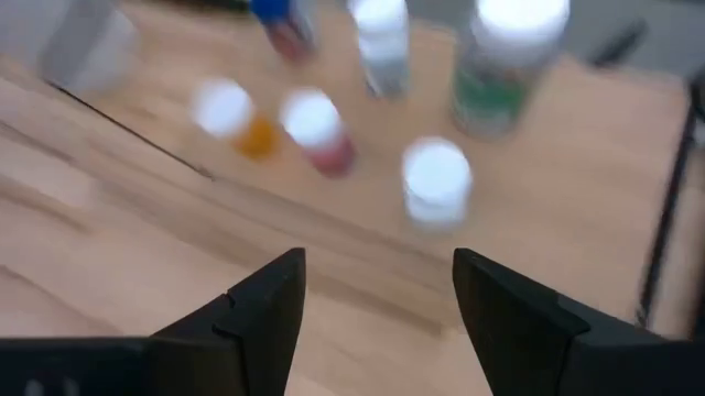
1. If a reach ended at the white-capped bottle seen at <372, 22> instead of the white cap seen at <224, 108>, which way must the arm go to fix it, right or left?
Left
2. To set a cup at the far right of the pair in the image, next to which object should it go, the white cap seen at <224, 108> or the white-capped bottle seen at <372, 22>?
The white-capped bottle
